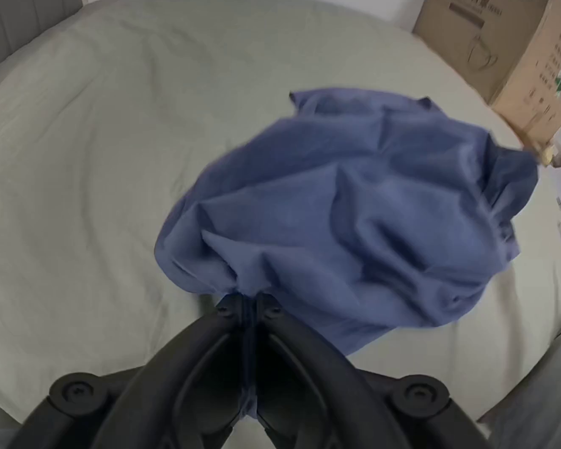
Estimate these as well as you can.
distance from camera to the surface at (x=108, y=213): 0.15m.
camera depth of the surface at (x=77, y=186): 0.16m.
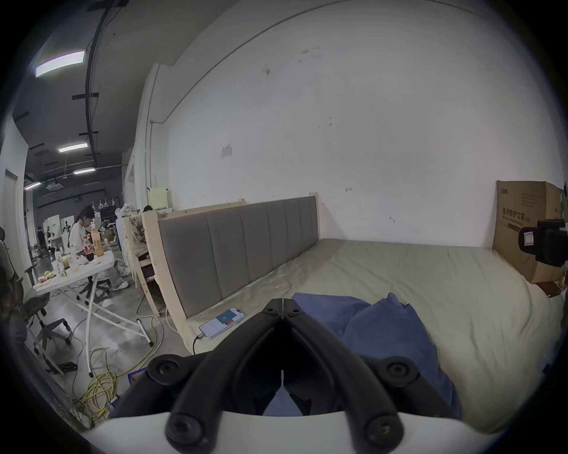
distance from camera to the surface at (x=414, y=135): 0.83m.
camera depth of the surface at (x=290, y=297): 0.60m.
